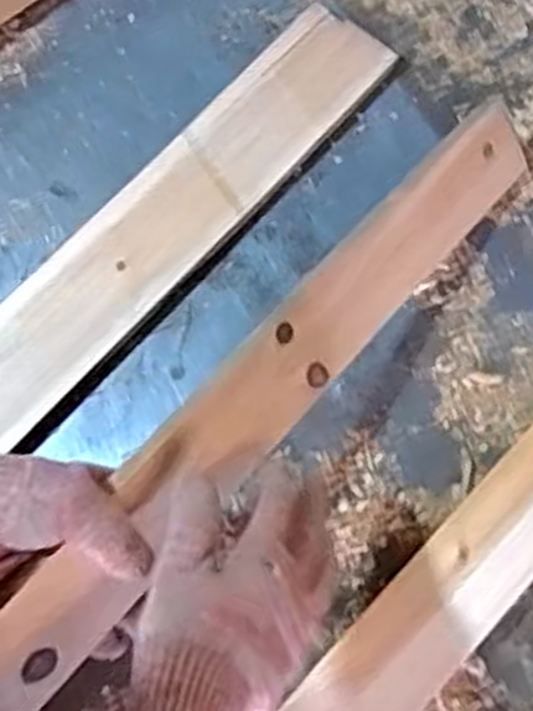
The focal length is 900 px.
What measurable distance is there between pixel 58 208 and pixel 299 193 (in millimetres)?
196

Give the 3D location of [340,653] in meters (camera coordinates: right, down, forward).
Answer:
(0.049, 0.190, 0.620)

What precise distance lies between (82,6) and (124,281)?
26.9cm

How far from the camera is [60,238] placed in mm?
723

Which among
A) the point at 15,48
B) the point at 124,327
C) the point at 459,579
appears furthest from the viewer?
the point at 15,48

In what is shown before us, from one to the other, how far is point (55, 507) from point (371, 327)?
0.245 m

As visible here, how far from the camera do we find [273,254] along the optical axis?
27.77 inches

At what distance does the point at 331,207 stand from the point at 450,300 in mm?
122

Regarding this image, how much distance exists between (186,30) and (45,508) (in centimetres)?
44.6

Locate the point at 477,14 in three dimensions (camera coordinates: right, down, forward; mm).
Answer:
(182, -293, 729)

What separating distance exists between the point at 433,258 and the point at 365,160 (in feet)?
0.384

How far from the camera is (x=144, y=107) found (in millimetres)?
738

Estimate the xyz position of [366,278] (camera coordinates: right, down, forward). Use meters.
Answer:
(0.069, -0.054, 0.612)

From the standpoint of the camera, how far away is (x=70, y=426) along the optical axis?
681 millimetres

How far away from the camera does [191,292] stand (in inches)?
27.50

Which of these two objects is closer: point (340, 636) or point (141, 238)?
point (340, 636)

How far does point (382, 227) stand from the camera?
0.611 m

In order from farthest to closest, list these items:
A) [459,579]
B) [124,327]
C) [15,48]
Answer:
[15,48], [124,327], [459,579]

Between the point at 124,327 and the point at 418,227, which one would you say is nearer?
the point at 418,227

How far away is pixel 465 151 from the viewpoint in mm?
637

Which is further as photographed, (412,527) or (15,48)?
(15,48)

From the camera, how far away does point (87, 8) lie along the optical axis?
2.522 feet

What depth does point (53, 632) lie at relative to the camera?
0.539 m
